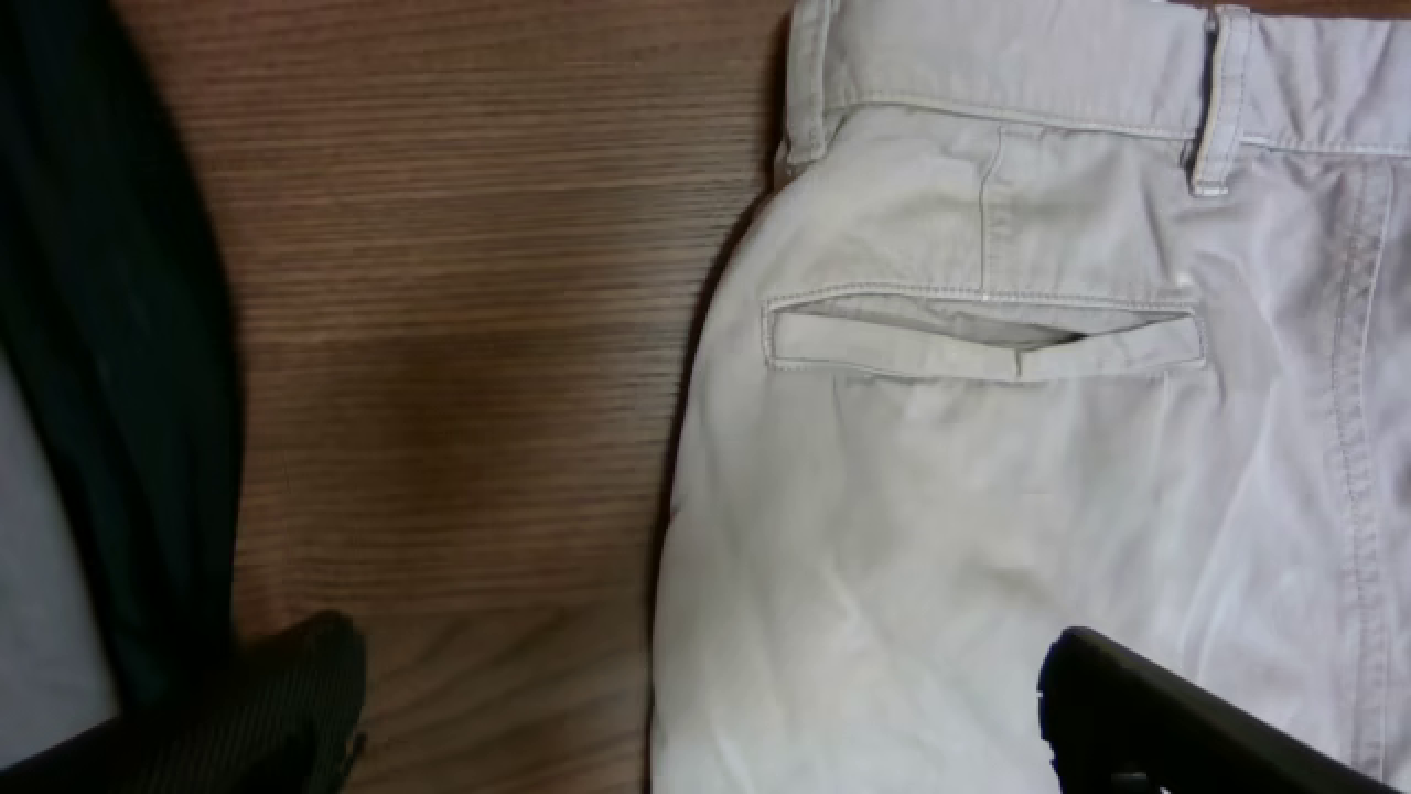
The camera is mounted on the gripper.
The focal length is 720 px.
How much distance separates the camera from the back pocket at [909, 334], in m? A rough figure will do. About 0.22 meters.
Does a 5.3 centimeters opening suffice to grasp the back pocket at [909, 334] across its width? Yes.
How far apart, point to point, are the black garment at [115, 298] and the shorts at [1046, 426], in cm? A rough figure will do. About 27 centimeters.
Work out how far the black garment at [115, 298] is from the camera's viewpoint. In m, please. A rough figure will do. About 0.19 meters.
